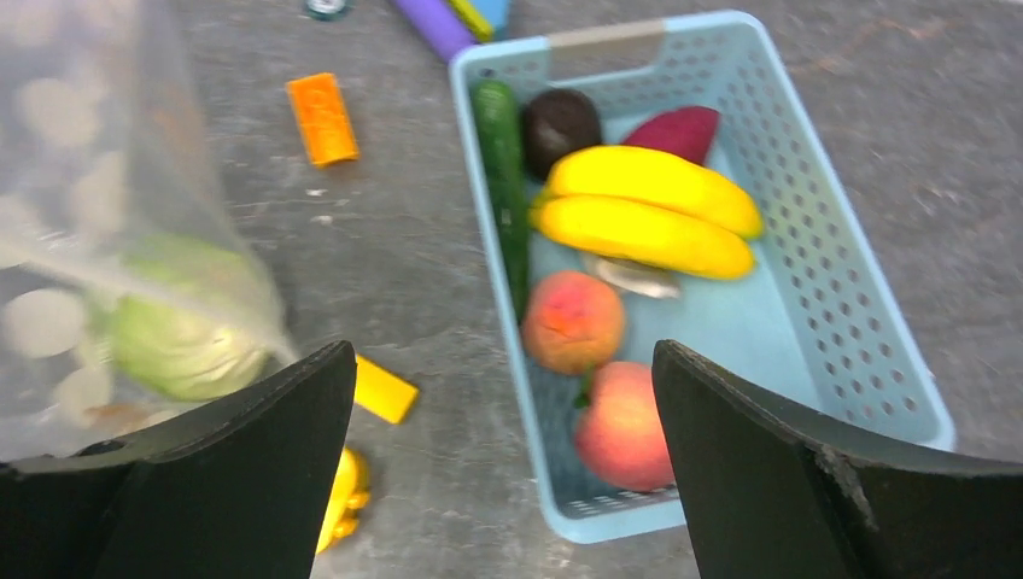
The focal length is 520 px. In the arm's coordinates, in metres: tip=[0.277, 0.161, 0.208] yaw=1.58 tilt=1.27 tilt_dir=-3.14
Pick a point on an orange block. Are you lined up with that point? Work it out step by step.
Orange block: pixel (314, 93)
Spot straight below the gripper: (505, 433)
Offset right in the image ≈ -0.142 m
Offset up in the image ≈ 0.240 m
Image right, in the arm's axes = (cos(yaw), sin(yaw)) = (cos(1.58), sin(1.58)) = (-0.009, 1.000)
Image up, in the arm's axes = (-sin(yaw), cos(yaw)) = (-1.000, -0.009)
Move = offset right × image right + offset up × image up = -0.142 × (-0.009, 1.000) + 0.240 × (-1.000, -0.009) = (-0.239, -0.144) m
New position = tip + move = (0.277, 0.161) + (-0.239, -0.144) = (0.038, 0.017) m
Length of the move = √((-0.239)² + (-0.144)²) = 0.279 m
Lined up (within 0.02 m)? 0.279 ≥ 0.02, so no
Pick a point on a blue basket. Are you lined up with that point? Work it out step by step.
Blue basket: pixel (800, 326)
Spot straight below the gripper: (505, 433)
Offset right in the image ≈ 0.199 m
Offset up in the image ≈ 0.068 m
Image right, in the arm's axes = (cos(yaw), sin(yaw)) = (cos(1.58), sin(1.58)) = (-0.009, 1.000)
Image up, in the arm's axes = (-sin(yaw), cos(yaw)) = (-1.000, -0.009)
Move = offset right × image right + offset up × image up = 0.199 × (-0.009, 1.000) + 0.068 × (-1.000, -0.009) = (-0.070, 0.198) m
New position = tip + move = (0.277, 0.161) + (-0.070, 0.198) = (0.207, 0.359) m
Length of the move = √((-0.070)² + 0.198²) = 0.210 m
Lined up (within 0.02 m)? 0.210 ≥ 0.02, so no
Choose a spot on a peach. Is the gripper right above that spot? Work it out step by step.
Peach: pixel (573, 325)
Spot straight below the gripper: (505, 433)
Offset right in the image ≈ 0.038 m
Offset up in the image ≈ 0.052 m
Image right, in the arm's axes = (cos(yaw), sin(yaw)) = (cos(1.58), sin(1.58)) = (-0.009, 1.000)
Image up, in the arm's axes = (-sin(yaw), cos(yaw)) = (-1.000, -0.009)
Move = offset right × image right + offset up × image up = 0.038 × (-0.009, 1.000) + 0.052 × (-1.000, -0.009) = (-0.052, 0.038) m
New position = tip + move = (0.277, 0.161) + (-0.052, 0.038) = (0.225, 0.199) m
Length of the move = √((-0.052)² + 0.038²) = 0.064 m
Lined up (within 0.02 m)? 0.064 ≥ 0.02, so no
